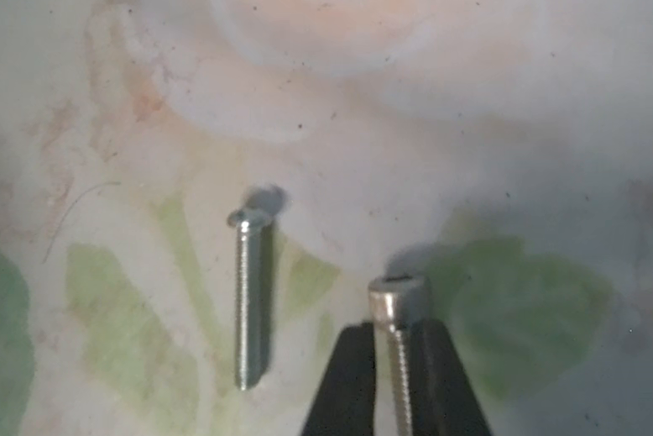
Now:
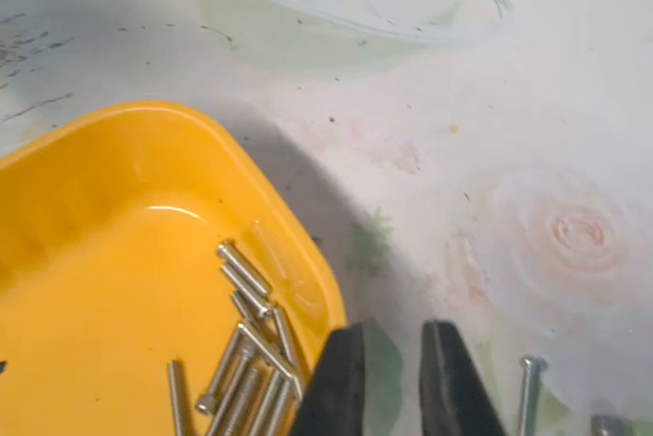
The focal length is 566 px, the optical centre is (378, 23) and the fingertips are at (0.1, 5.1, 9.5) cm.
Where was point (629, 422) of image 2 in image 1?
[453, 251]
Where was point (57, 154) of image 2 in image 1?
out of view
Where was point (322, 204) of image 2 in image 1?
out of view
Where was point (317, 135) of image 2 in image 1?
out of view
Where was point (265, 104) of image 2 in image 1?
out of view
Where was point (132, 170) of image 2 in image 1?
out of view
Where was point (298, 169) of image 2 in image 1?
out of view
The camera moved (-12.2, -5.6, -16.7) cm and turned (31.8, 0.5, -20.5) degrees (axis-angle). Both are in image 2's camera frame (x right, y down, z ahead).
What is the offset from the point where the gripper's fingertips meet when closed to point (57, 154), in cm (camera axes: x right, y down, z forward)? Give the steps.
Match in image 1: out of view, so can't triangulate
Depth by eye ≈ 25.6 cm
Right of the camera ≈ -14.6 cm
Down from the camera ≈ 5.5 cm
From the fingertips = (right, down, depth) - fingertips = (-14.6, 5.5, 25.6) - (0.1, 5.1, 9.5) = (-14.7, 0.4, 16.1) cm
Would the fingertips close on that exact spot? no
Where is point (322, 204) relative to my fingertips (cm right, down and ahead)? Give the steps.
Match in image 1: out of view, so can't triangulate
Depth by eye ≈ 30.7 cm
Right of the camera ≈ -3.0 cm
Down from the camera ≈ 9.1 cm
From the fingertips = (right, down, depth) - fingertips = (-3.0, 9.1, 30.7) - (0.1, 5.1, 9.5) = (-3.1, 4.0, 21.2) cm
Would the fingertips close on that exact spot? no
